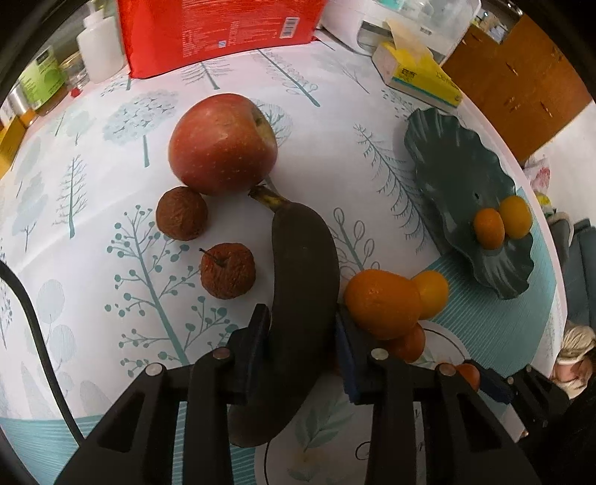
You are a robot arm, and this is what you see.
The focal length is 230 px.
### Checking: how far is pixel (x=366, y=346) from the yellow fruit located at (x=431, y=295)? No need to be exact.
Roughly 0.07 metres in a straight line.

### The counter located at (x=335, y=112) — depth? No need to be exact.
The camera is 0.20 metres from the counter located at (x=335, y=112).

### The blackened banana located at (x=298, y=299) — depth? No need to be exact.
The depth is 0.10 metres.

### Please determine how far apart pixel (x=322, y=286) and the large orange located at (x=382, y=304) are. No need to be exact.
I'd say 0.03 metres.

### Estimate how far the counter located at (x=335, y=112) lies from pixel (x=208, y=359) in the physical scene. No need to be exact.
Looks like 0.23 metres.

### Range to pixel (x=366, y=346)? No need to be exact.
0.08 metres from the camera.

